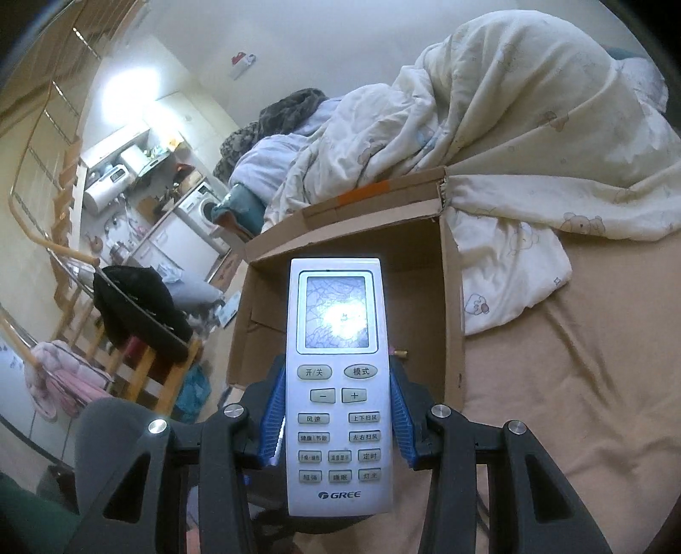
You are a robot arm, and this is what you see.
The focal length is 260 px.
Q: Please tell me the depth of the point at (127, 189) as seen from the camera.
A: About 83.1 inches.
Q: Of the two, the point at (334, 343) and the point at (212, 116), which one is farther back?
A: The point at (212, 116).
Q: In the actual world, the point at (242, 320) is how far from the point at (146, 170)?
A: About 123.0 inches.
